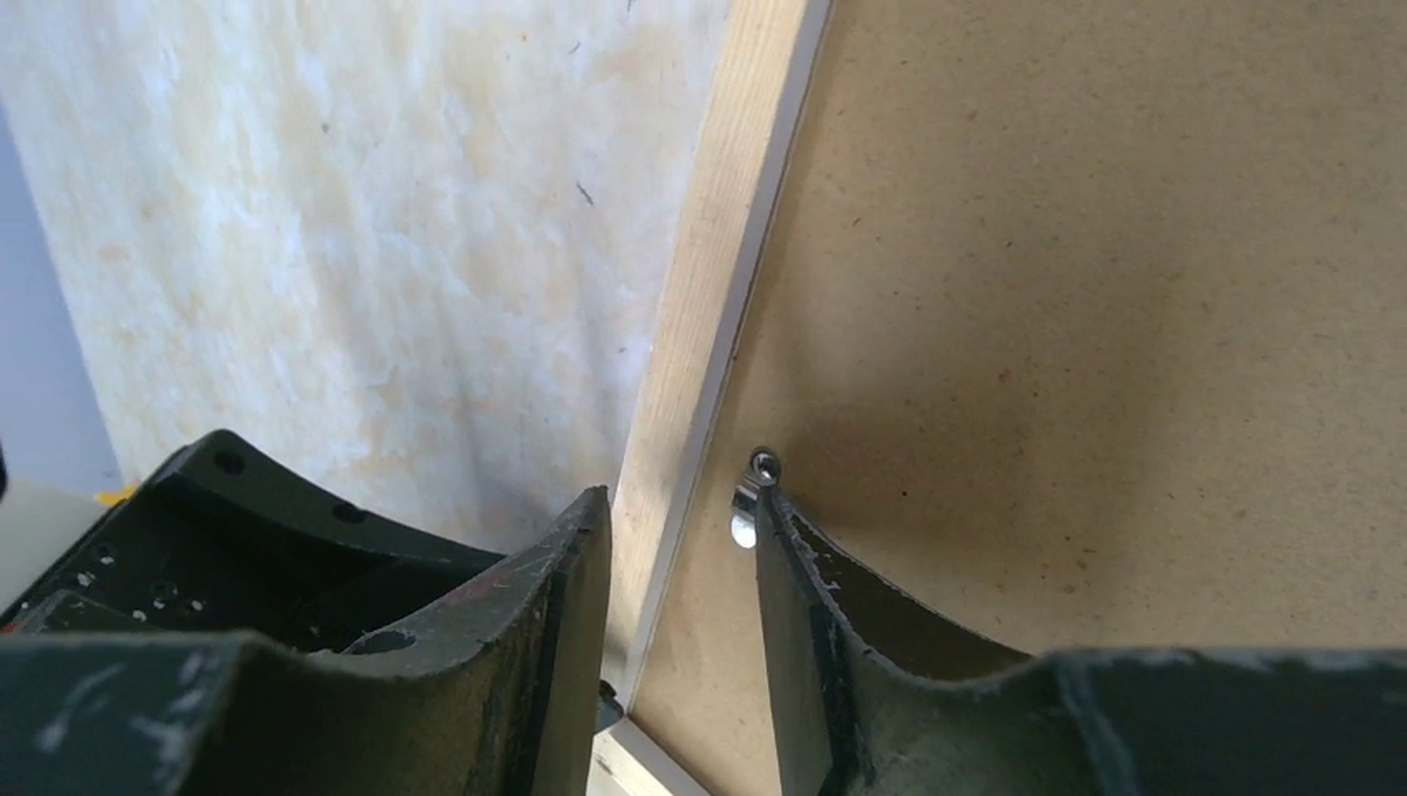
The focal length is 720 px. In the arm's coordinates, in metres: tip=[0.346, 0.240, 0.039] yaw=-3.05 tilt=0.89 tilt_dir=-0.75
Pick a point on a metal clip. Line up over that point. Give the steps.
Metal clip: at (764, 465)
Going straight down, the gripper lands at: (738, 477)
Offset right in the image ≈ 0.008 m
Offset up in the image ≈ 0.005 m
Image right, in the arm's axes = (cos(yaw), sin(yaw)) = (cos(-3.05), sin(-3.05)) = (-0.996, -0.091)
Image up, in the arm's axes = (-sin(yaw), cos(yaw)) = (0.091, -0.996)
Move = offset right · image right + offset up · image up = 0.008 · (-0.996, -0.091) + 0.005 · (0.091, -0.996) = (-0.008, -0.006) m
Target = tip + move = (0.346, 0.240) + (-0.008, -0.006) = (0.338, 0.234) m
Distance to move = √((-0.008)² + (-0.006)²) = 0.010 m
Already lined up (within 0.02 m)? 0.010 < 0.02, so yes
